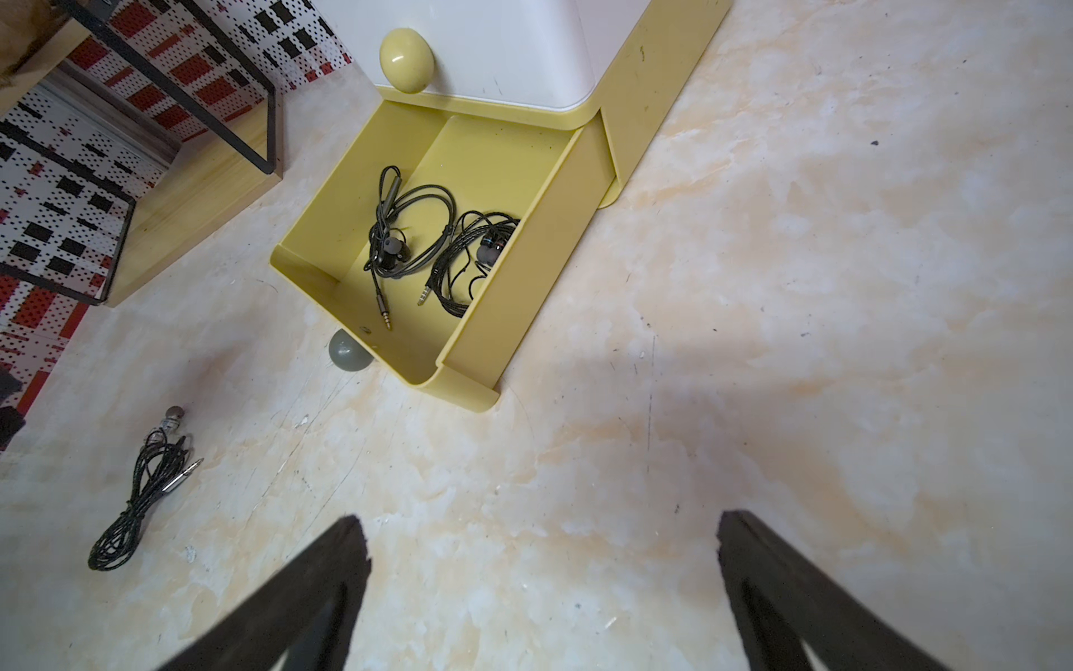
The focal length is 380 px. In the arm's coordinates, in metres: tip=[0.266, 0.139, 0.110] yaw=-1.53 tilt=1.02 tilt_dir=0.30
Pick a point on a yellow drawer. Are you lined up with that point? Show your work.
Yellow drawer: pixel (504, 159)
Spot straight below the gripper: (621, 549)
Gap right in the image ≈ -0.066 m
Gap up in the image ≈ 0.259 m
Image right, in the arm's axes = (cos(yaw), sin(yaw)) = (cos(-1.53), sin(-1.53)) = (0.041, -0.999)
Image up, in the arm's axes = (-sin(yaw), cos(yaw)) = (0.999, 0.041)
Move = gap right * image right + gap up * image up = -0.066 * (0.041, -0.999) + 0.259 * (0.999, 0.041) = (0.256, 0.077) m
Target = tip + move = (0.266, 0.139) + (0.256, 0.077) = (0.522, 0.216) m
Length of the move = sqrt(0.256^2 + 0.077^2) = 0.267 m
Lined up (within 0.02 m)? 0.267 >= 0.02, so no
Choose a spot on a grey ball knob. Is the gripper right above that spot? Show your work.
Grey ball knob: pixel (352, 357)
Spot straight below the gripper: (621, 549)
Gap right in the image ≈ -0.160 m
Gap up in the image ≈ 0.102 m
Image right, in the arm's axes = (cos(yaw), sin(yaw)) = (cos(-1.53), sin(-1.53)) = (0.041, -0.999)
Image up, in the arm's axes = (-sin(yaw), cos(yaw)) = (0.999, 0.041)
Move = gap right * image right + gap up * image up = -0.160 * (0.041, -0.999) + 0.102 * (0.999, 0.041) = (0.095, 0.164) m
Target = tip + move = (0.266, 0.139) + (0.095, 0.164) = (0.361, 0.303) m
Length of the move = sqrt(0.095^2 + 0.164^2) = 0.190 m
Lined up (within 0.02 m)? 0.190 >= 0.02, so no
